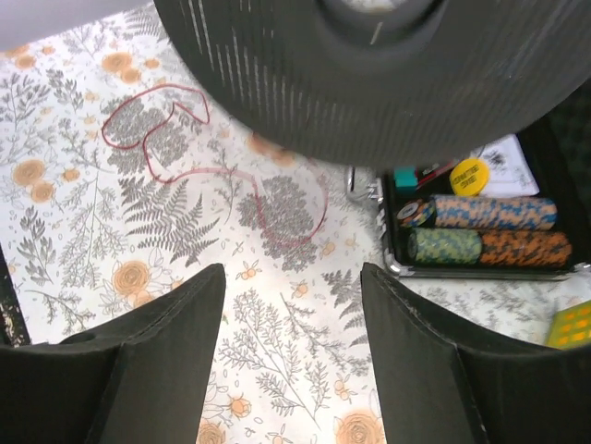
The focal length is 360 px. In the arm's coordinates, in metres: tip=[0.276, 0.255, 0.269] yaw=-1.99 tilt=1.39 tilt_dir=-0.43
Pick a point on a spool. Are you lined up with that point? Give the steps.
Spool: pixel (495, 213)
Spot straight below the gripper: (288, 366)
Gap right in the image ≈ 0.229 m
Gap up in the image ≈ 0.154 m
Image right, in the arm's axes = (cos(yaw), sin(yaw)) = (cos(-1.99), sin(-1.99)) = (-0.407, -0.913)
Image up, in the arm's axes = (-sin(yaw), cos(yaw)) = (0.913, -0.407)
Move = gap right × image right + gap up × image up = 0.229 × (-0.407, -0.913) + 0.154 × (0.913, -0.407) = (0.047, -0.272) m
Goal = tip + move = (0.276, 0.255) + (0.047, -0.272) = (0.323, -0.017) m
Length of the move = √(0.047² + (-0.272)²) = 0.276 m
Lined up (within 0.02 m)? 0.276 ≥ 0.02, so no
